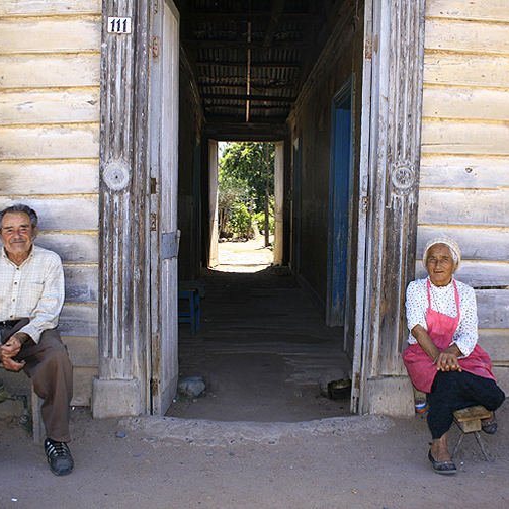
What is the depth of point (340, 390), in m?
4.324
